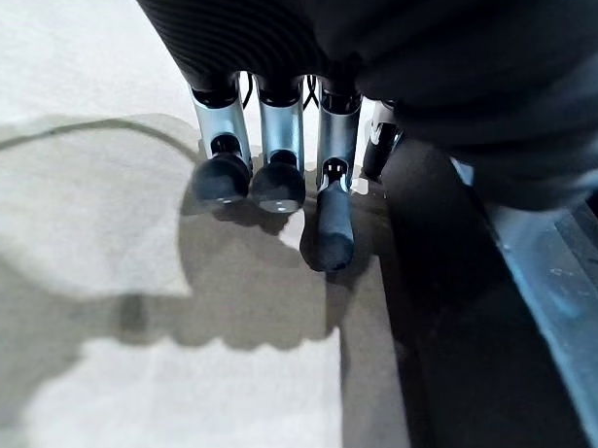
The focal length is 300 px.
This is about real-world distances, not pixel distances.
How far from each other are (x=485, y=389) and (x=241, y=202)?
0.109 meters

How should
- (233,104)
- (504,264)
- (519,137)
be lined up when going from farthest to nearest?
(233,104) > (504,264) > (519,137)

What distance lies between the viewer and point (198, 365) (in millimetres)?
92

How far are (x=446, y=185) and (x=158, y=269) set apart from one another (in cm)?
10.0

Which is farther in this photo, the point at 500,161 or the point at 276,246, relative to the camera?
the point at 276,246

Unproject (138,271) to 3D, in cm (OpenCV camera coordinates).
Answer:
(-5.5, 1.6, 10.4)

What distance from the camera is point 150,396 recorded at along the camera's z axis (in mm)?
84

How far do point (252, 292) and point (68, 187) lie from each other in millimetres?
79

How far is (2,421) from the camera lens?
0.071 m

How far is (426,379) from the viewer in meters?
0.098

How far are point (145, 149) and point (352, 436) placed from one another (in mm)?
141

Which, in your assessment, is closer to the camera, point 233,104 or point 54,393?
point 54,393

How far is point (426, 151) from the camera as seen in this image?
0.111m

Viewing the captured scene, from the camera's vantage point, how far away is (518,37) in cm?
4.3

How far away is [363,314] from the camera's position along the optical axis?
12.1 cm

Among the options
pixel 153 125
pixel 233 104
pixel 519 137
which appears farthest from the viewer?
pixel 153 125

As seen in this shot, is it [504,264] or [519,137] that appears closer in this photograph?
[519,137]

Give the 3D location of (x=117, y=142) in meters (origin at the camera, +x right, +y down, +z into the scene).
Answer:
(-0.080, -0.036, 0.137)

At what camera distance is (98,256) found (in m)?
0.103

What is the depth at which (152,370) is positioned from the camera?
0.088 m

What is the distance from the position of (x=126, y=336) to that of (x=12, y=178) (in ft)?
0.245

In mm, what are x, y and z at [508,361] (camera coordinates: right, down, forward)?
(50, 33, 71)
